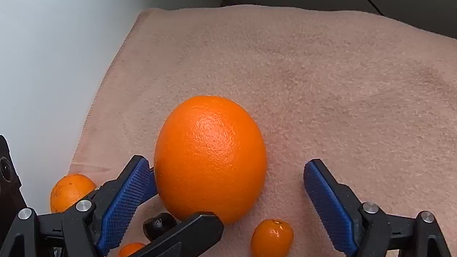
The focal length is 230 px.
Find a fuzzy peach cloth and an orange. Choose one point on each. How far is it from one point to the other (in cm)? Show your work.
Fuzzy peach cloth: pixel (409, 113), depth ≈ 9.8 cm
Orange: pixel (209, 160), depth ≈ 10.4 cm
Difference in the image plane ≈ 11.5 cm
Depth difference = 10.4 - 9.8 = 0.6 cm
Straight-line distance = √(difference in the image plane² + depth difference²) = √(11.5² + 0.6²) = 11.5 cm
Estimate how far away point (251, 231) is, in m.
0.126
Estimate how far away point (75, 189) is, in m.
0.189
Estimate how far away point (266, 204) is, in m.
0.128
